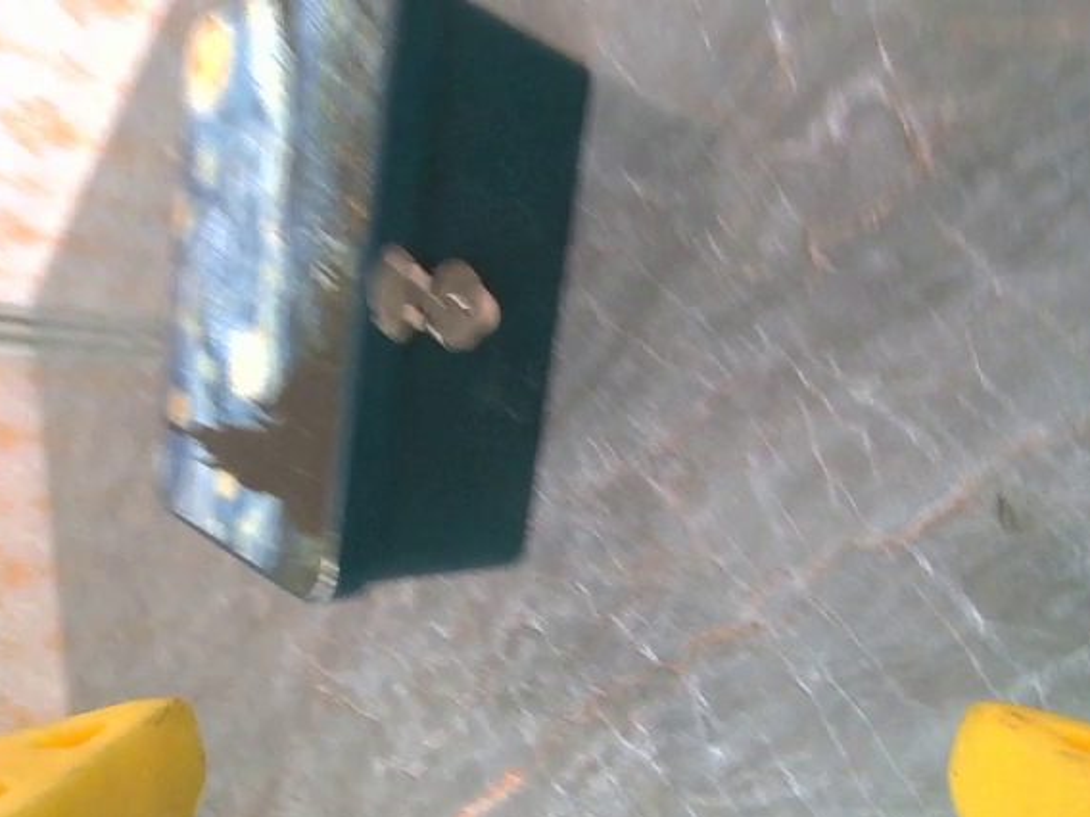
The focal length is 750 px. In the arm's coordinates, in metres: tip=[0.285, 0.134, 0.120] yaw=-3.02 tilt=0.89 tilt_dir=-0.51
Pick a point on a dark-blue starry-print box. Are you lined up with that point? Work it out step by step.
Dark-blue starry-print box: at (440, 290)
Going straight down, the gripper lands at: (908, 616)
Error right in the picture ≈ -0.104 m
Error up in the picture ≈ 0.083 m
Picture right, in the arm's axes = (cos(yaw), sin(yaw)) = (cos(-3.02), sin(-3.02)) = (-0.993, -0.121)
Picture up, in the arm's axes = (-sin(yaw), cos(yaw)) = (0.121, -0.993)
Move = error right × picture right + error up × picture up = -0.104 × (-0.993, -0.121) + 0.083 × (0.121, -0.993) = (0.113, -0.070) m
Goal = tip + move = (0.285, 0.134) + (0.113, -0.070) = (0.398, 0.064) m
Length of the move = √(0.113² + (-0.070)²) = 0.133 m
Lined up (within 0.02 m)? 0.133 ≥ 0.02, so no
